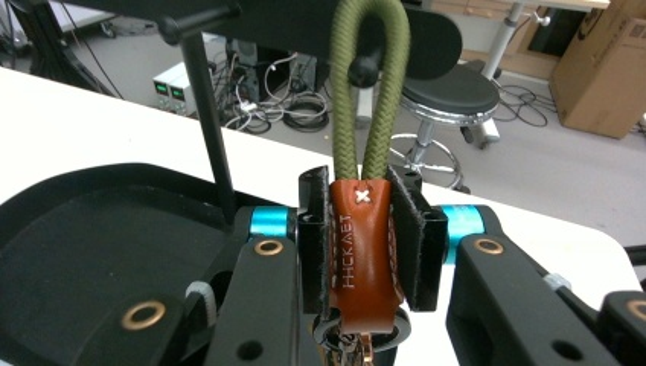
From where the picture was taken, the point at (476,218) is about 3.0 inches away.
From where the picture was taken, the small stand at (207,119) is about 7.6 inches away.
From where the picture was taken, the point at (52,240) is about 10.1 inches away.
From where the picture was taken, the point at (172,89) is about 54.4 inches away.
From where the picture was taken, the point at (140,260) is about 9.9 inches away.
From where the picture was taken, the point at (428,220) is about 2.8 inches away.
